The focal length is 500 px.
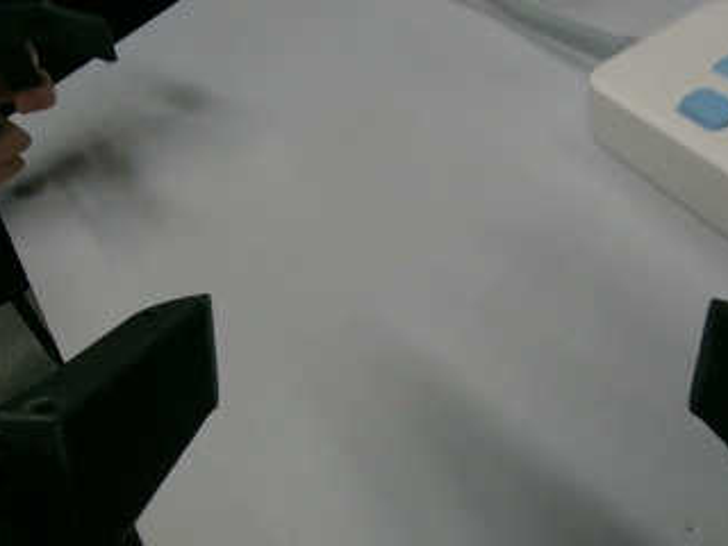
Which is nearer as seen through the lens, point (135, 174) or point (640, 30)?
point (640, 30)

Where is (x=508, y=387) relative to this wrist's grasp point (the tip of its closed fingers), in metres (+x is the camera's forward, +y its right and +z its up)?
(0.050, 0.031, -0.032)

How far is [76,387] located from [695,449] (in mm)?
147

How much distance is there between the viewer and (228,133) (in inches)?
13.14

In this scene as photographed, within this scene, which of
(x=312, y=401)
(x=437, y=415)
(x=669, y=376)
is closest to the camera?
(x=669, y=376)

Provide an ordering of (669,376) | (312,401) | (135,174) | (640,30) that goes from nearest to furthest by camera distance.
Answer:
(669,376) → (312,401) → (640,30) → (135,174)

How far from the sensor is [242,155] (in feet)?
1.020

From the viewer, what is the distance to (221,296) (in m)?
0.244

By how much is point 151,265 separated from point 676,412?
10.16 inches

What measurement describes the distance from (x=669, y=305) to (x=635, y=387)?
1.22 inches

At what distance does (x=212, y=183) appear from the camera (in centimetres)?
30.6

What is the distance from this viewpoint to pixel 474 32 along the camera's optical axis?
0.950 feet

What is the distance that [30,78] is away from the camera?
33.2cm

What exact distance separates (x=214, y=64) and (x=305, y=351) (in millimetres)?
301

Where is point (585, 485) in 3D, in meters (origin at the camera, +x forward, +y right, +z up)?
(0.136, 0.063, -0.061)

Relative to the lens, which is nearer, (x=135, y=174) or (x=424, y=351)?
(x=424, y=351)

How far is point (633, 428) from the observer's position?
13.9 centimetres

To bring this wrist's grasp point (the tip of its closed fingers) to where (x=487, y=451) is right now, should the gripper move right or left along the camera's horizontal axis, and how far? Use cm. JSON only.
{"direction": "right", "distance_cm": 2.2}

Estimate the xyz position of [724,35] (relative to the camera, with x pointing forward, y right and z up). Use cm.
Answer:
(17.3, 13.4, 8.9)

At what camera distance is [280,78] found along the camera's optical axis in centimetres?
35.1

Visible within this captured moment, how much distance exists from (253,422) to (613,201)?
0.164 m

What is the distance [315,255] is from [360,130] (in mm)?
85

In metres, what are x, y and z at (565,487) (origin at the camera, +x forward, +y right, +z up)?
(0.138, 0.058, -0.062)

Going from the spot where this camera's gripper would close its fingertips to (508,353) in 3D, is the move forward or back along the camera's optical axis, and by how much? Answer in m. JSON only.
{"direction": "forward", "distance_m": 0.057}

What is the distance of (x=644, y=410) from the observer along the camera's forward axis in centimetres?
14.0

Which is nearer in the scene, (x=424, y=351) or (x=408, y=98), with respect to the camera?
(x=424, y=351)

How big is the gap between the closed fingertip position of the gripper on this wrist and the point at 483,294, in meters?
0.080
